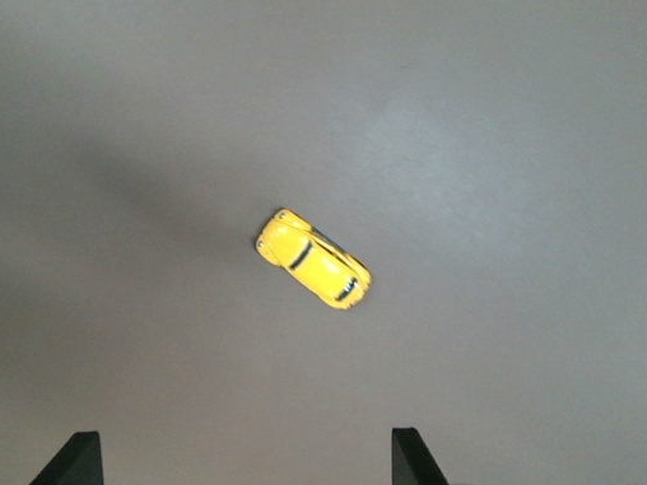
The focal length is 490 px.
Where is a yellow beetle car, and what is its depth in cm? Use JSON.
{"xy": [287, 242], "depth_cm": 40.9}
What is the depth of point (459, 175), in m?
0.42
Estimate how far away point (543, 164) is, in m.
0.41
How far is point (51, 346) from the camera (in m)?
0.46
